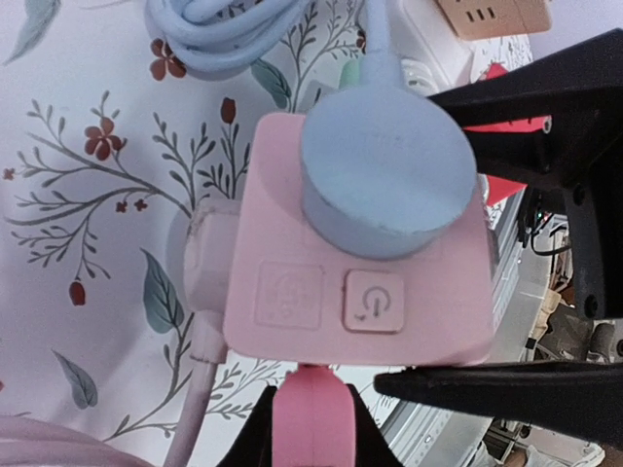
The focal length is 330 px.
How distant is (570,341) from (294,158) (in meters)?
2.132

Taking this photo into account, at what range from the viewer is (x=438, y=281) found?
2.62 inches

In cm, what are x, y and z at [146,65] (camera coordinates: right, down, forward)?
(-5.3, -5.4, 9.2)

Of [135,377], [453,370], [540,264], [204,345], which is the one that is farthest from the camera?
[540,264]

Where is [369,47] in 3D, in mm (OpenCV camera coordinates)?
(16, -48, 78)

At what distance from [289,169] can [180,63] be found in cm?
6.6

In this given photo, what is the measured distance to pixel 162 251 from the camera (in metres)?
0.107

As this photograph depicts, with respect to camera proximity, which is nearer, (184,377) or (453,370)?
(453,370)

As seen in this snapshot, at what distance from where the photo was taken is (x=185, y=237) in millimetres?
112

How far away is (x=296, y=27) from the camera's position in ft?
0.416

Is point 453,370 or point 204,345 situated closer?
point 453,370

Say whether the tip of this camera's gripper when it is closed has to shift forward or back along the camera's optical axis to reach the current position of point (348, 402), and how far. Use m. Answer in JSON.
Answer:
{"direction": "back", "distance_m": 0.031}

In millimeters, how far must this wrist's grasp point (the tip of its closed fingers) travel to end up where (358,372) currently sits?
112

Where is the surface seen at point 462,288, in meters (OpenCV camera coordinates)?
(0.034, 0.013, 0.067)

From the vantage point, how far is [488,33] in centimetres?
14.8

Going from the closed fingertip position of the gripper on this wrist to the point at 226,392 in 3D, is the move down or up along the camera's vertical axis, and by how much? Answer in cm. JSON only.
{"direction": "down", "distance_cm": 2.0}

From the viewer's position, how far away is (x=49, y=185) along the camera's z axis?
79 mm

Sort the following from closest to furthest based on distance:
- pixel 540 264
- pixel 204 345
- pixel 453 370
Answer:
1. pixel 453 370
2. pixel 204 345
3. pixel 540 264

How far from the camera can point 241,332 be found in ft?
0.199

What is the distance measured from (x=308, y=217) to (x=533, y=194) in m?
0.489

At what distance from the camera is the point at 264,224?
0.220ft

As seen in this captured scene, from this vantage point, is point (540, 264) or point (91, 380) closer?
point (91, 380)

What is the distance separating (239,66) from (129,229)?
71 mm

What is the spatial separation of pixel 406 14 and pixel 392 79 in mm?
105

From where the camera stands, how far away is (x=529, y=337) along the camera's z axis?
0.685 m

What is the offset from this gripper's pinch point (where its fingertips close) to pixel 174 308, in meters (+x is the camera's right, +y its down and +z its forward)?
(-0.049, -0.023, 0.020)

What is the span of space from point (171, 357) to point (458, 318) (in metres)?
0.102
